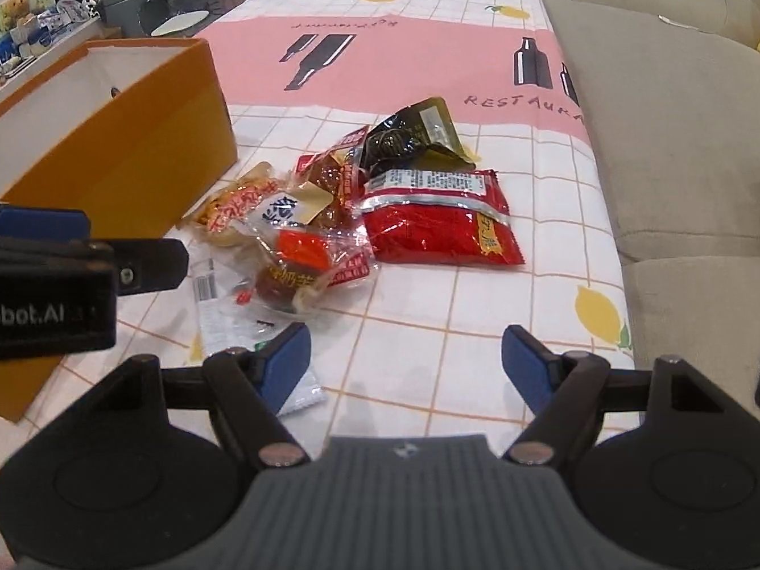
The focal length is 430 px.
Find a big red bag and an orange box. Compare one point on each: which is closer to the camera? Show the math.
Big red bag: at (418, 215), depth ≈ 26.8 cm
Orange box: at (134, 158), depth ≈ 24.2 cm
Comparison: 24.2 < 26.8
Closer: orange box
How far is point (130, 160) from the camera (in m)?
0.240
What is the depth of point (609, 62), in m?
0.510
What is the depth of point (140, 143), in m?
0.244
